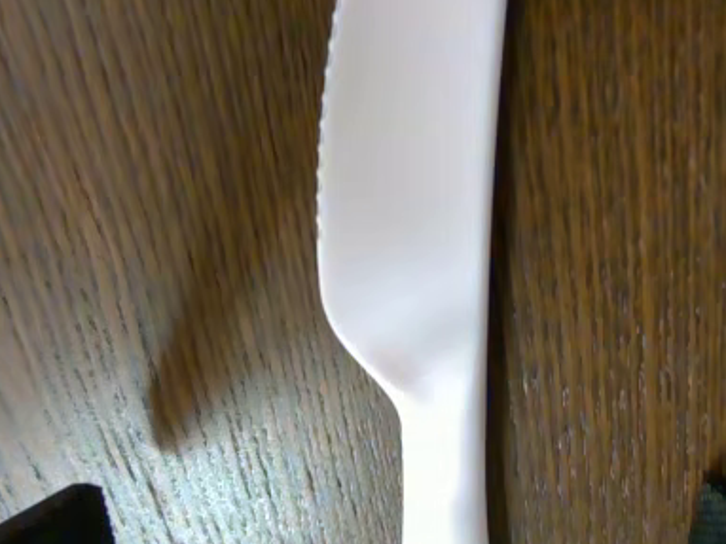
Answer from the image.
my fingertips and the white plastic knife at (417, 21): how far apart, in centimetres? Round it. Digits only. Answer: 7
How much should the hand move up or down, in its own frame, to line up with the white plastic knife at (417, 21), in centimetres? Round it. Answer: up: 7
